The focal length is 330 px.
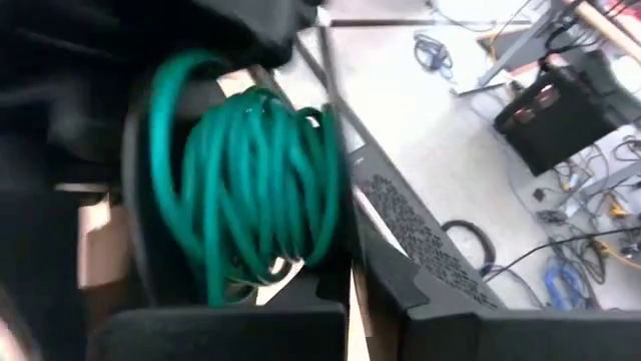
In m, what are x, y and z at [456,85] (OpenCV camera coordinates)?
(0.949, -0.683, 2.277)

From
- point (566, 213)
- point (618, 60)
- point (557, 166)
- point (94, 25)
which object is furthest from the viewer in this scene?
point (557, 166)

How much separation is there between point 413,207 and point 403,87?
4.957 feet

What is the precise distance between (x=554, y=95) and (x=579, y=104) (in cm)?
13.8

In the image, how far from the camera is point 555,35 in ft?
6.310

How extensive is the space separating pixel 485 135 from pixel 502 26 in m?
1.826

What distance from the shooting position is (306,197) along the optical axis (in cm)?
8.5

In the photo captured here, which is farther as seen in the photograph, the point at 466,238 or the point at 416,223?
the point at 466,238

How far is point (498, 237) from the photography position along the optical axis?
5.294 feet

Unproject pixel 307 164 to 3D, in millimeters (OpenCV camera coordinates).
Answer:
(-4, -5, 87)

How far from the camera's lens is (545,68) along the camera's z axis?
199.7 centimetres

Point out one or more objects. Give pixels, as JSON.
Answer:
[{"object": "teal-green cord", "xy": [251, 191]}]

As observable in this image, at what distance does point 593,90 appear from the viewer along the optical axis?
1782 millimetres

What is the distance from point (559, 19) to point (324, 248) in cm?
231.9

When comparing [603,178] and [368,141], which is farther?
[603,178]

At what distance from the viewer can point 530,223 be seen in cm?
177.1

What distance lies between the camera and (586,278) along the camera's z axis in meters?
1.689

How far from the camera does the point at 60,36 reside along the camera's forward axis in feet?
0.235
